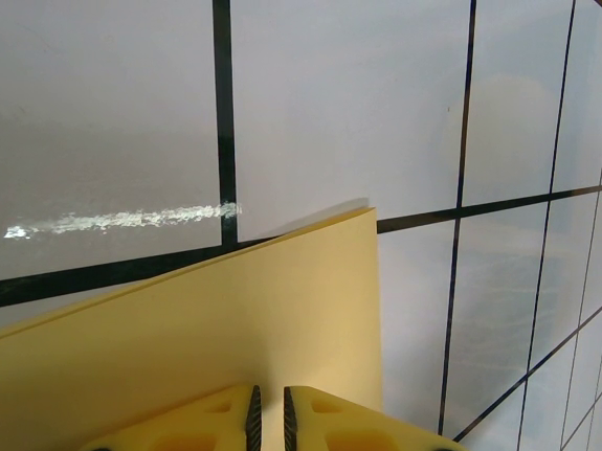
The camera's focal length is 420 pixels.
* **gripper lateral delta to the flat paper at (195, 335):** 0.6 inches to the left
